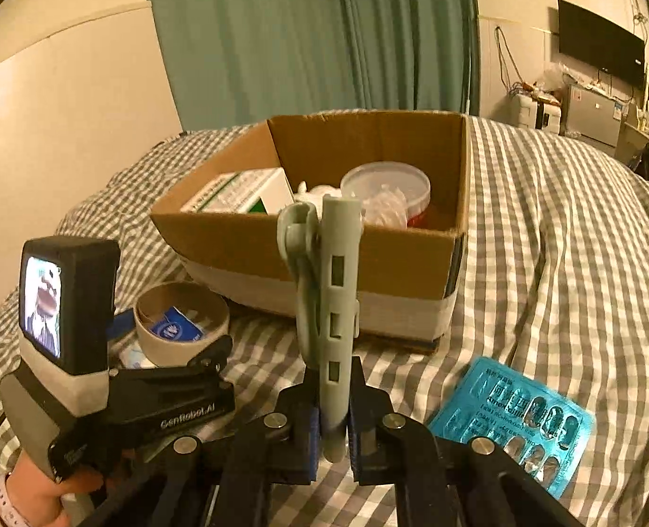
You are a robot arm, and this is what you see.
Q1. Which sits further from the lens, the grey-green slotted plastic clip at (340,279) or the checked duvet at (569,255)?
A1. The checked duvet

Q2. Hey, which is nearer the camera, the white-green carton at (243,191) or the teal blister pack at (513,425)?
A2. The teal blister pack

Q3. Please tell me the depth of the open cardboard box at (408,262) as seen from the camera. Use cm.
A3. Roughly 13.3 cm

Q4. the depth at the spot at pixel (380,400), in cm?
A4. Roughly 8.5 cm

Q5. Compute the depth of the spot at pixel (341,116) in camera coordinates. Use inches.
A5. Roughly 10.9 in

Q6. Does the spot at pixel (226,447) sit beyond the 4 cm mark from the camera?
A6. Yes

